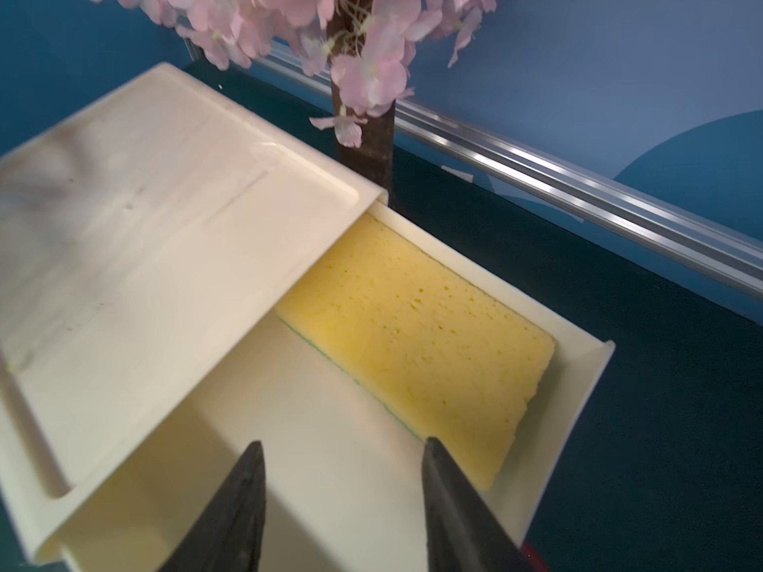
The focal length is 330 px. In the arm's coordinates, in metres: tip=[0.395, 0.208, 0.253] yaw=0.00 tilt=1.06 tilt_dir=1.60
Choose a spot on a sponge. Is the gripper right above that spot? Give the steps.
Sponge: pixel (440, 351)
Spot straight below the gripper: (343, 478)
Error right in the image ~ 0.050 m
Error up in the image ~ 0.058 m
Image right, in the arm's axes = (cos(yaw), sin(yaw)) = (cos(0.00), sin(0.00)) = (1.000, 0.000)
Image up, in the arm's axes = (-sin(yaw), cos(yaw)) = (0.000, 1.000)
Move = error right * image right + error up * image up = 0.050 * (1.000, 0.000) + 0.058 * (0.000, 1.000) = (0.050, 0.058) m
New position = tip + move = (0.395, 0.208) + (0.050, 0.058) = (0.445, 0.266) m
Distance to move = sqrt(0.050**2 + 0.058**2) = 0.077 m
Lined up (within 0.02 m)? 0.077 >= 0.02, so no
